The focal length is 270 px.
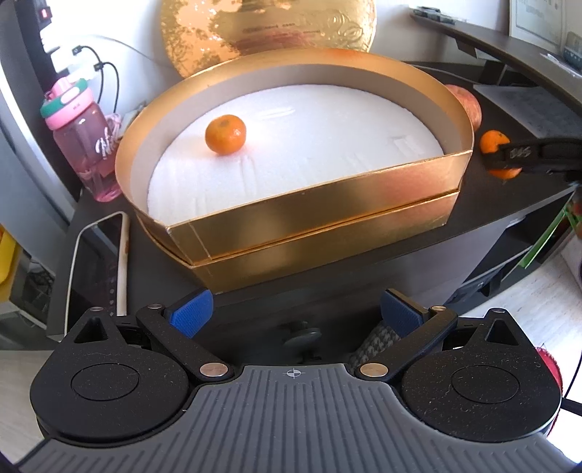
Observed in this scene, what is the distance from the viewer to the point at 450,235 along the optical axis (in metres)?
0.221

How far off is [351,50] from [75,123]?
37.2 centimetres

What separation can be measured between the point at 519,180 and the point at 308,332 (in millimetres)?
323

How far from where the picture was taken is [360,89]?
1.162ft

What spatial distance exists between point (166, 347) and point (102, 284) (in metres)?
0.209

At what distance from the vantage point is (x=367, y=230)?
0.195 meters

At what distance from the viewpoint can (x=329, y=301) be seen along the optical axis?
25.0 centimetres

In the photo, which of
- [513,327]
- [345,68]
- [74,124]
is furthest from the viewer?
[345,68]

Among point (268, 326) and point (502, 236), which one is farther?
point (502, 236)

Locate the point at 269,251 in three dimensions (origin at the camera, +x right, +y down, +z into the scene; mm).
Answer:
(-18, 15, 183)

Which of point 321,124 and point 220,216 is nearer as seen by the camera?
point 220,216

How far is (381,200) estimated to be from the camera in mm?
175

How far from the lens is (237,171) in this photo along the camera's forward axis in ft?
0.911

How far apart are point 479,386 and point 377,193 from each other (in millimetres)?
137

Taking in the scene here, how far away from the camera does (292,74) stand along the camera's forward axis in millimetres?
359

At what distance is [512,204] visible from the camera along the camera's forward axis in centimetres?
23.5

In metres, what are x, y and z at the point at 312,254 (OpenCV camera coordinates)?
(0.011, 0.018, 0.199)
